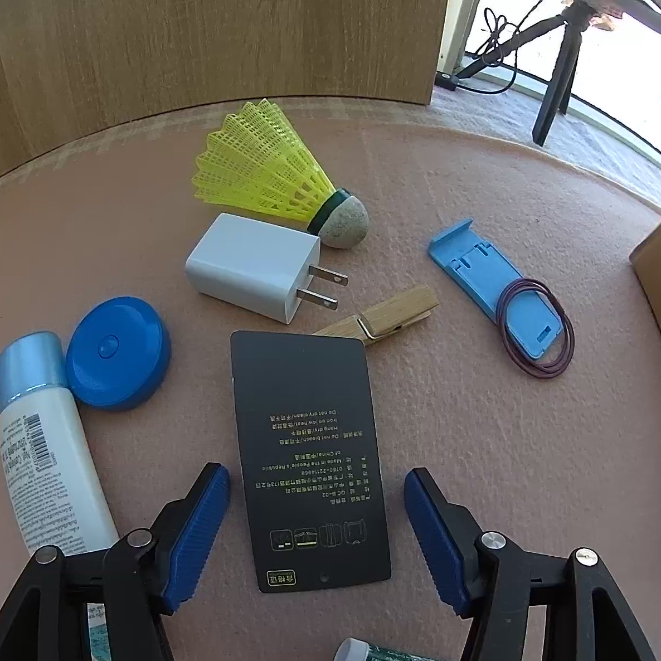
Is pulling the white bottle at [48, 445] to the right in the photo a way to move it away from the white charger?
no
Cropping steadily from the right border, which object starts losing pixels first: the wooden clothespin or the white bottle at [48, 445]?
the wooden clothespin
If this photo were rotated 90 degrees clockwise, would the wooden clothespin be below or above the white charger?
below
